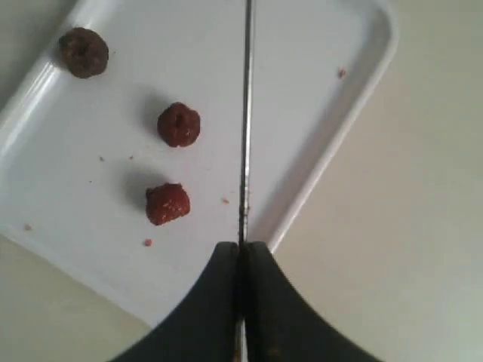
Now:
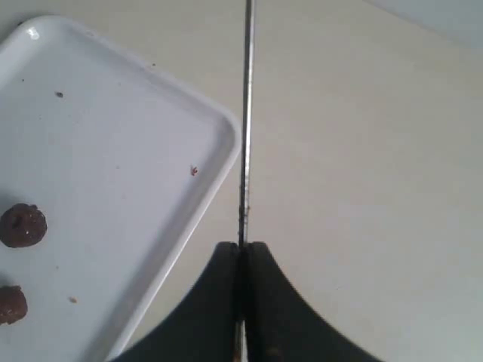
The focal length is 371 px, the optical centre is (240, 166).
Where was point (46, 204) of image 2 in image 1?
[196, 105]
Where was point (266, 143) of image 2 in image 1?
[421, 43]
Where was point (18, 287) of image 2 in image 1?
[180, 185]
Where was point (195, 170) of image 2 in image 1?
[342, 72]
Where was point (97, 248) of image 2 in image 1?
[248, 151]
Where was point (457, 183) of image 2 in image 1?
out of view
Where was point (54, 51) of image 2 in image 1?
out of view
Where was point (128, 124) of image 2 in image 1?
[271, 19]
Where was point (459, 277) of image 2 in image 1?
out of view
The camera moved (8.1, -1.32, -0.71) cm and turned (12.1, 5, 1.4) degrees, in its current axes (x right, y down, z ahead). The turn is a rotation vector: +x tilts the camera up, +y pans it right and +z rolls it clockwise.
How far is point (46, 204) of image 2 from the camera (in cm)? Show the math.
In image 1: (196, 105)
Lens distortion: small
Corrected for the turn = (196, 105) rotated by (-12.1, -5, -1.4) degrees = (163, 185)
Shift in x = 163 − 46 = 117 px
Pixels from centre = 163 − 240 = -77 px
Depth = (focal length × move right − pixels from centre × move ahead) ÷ shift = (371 × 8.1 − (-77) × (-0.71)) ÷ 117 = (3005.1 − 54.67) ÷ 117 = 2950.43 ÷ 117 = 25.2 cm
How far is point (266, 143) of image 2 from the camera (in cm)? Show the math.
In image 1: (421, 43)
Lens distortion: small
Corrected for the turn = (421, 43) rotated by (-12.1, -5, -1.4) degrees = (373, 125)
Shift in x = 373 − 266 = 107 px
Pixels from centre = 373 − 240 = 133 px
Depth = (focal length × move right − pixels from centre × move ahead) ÷ shift = (371 × 8.1 − 133 × (-0.71)) ÷ 107 = (3005.1 − (-94.43)) ÷ 107 = 3099.53 ÷ 107 = 29.0 cm
